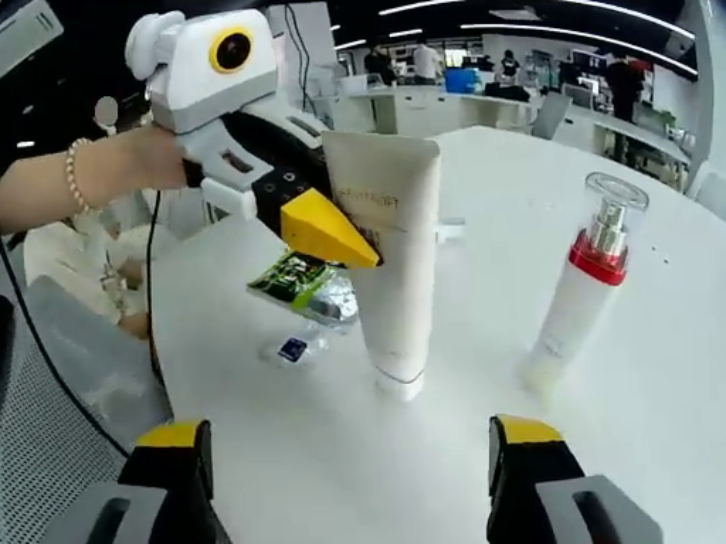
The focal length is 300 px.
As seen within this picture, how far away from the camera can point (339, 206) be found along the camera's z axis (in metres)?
0.142

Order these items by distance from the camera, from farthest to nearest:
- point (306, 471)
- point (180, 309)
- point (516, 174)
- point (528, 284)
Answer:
point (516, 174), point (180, 309), point (528, 284), point (306, 471)

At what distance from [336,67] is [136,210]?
3284 mm

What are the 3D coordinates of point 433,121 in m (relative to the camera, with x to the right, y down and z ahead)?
(0.686, -1.465, 2.590)

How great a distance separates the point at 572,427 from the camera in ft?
0.549

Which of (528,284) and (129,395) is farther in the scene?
(528,284)

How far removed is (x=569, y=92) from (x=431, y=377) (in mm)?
4368

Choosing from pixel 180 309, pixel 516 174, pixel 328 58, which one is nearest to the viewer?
pixel 180 309

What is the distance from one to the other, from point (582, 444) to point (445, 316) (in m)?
0.178

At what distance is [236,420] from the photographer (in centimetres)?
21.6

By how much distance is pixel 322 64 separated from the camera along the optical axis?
3.699 metres

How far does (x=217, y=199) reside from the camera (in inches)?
5.62

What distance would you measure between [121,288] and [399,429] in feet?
2.695

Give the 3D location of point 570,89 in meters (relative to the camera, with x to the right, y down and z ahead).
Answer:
(2.708, -2.406, 2.643)

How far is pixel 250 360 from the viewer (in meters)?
0.269

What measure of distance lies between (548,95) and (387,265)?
236.1cm

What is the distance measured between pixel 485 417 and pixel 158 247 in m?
1.509

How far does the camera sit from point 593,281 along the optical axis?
0.423ft

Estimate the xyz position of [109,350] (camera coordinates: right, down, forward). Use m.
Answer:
(-0.274, 0.081, 0.230)

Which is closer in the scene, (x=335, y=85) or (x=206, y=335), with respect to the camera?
(x=206, y=335)

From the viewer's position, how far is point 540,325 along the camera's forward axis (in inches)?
10.00

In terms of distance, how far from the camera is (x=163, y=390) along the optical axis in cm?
25.5
